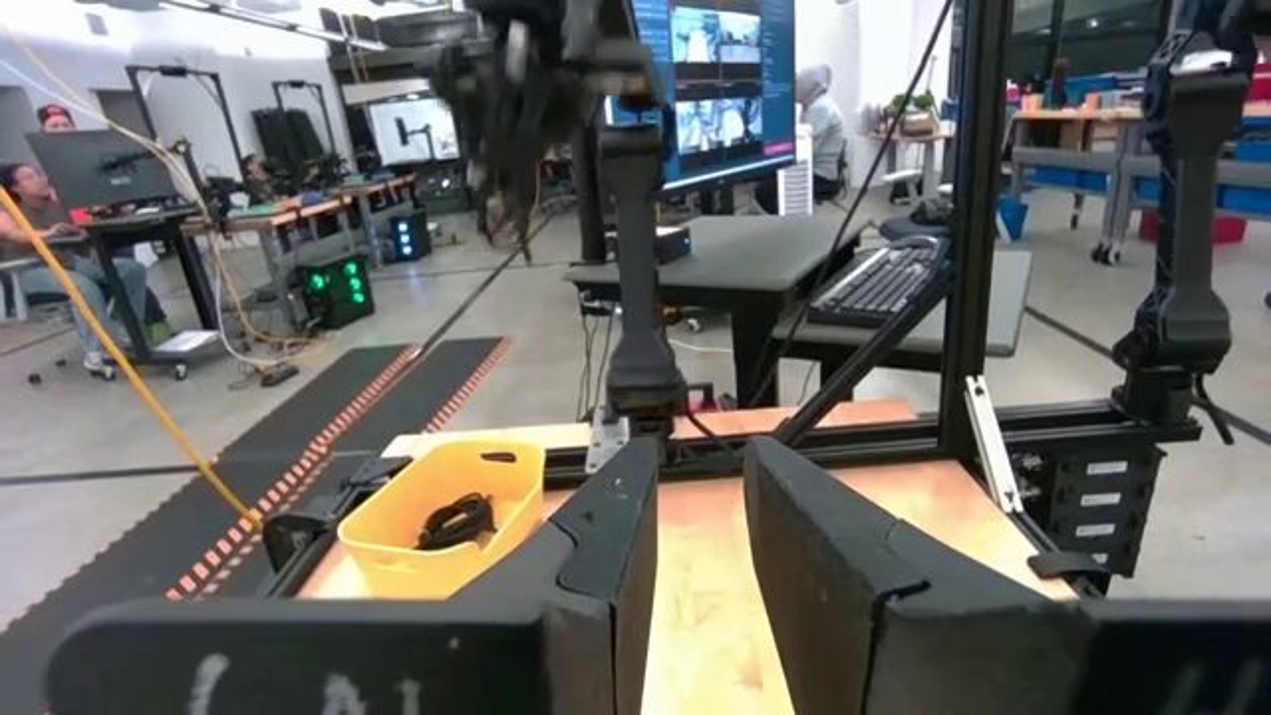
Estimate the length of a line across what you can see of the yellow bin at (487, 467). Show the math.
Real size ~ 21.8 cm
Opposite edges: (366, 580), (539, 447)
Size in pixels = sqrt((539 - 366)**2 + (580 - 447)**2) = 218 px
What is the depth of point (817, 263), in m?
1.128
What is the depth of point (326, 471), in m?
2.557
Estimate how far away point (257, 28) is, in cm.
488.8
